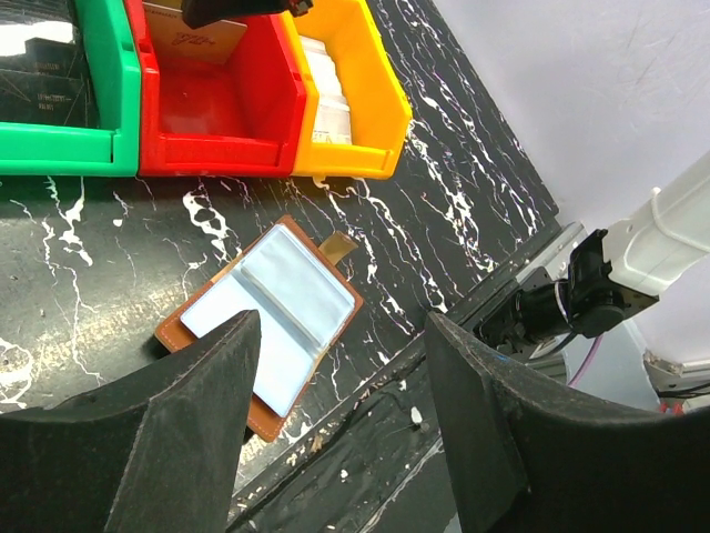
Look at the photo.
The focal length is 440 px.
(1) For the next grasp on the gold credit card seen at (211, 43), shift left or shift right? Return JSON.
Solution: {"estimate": "left"}
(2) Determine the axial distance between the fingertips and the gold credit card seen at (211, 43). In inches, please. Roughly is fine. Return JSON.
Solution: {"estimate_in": 12}
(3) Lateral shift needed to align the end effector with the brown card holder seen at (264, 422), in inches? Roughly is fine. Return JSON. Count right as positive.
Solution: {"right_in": -2}
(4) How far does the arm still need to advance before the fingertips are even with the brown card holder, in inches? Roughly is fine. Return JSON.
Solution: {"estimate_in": 1}
